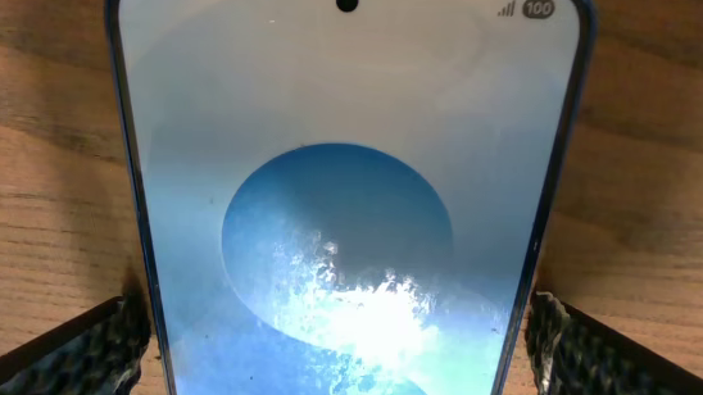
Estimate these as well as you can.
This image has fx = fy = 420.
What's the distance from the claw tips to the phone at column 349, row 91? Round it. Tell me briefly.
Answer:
Distance is 5 centimetres.
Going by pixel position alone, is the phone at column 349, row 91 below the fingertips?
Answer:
No.
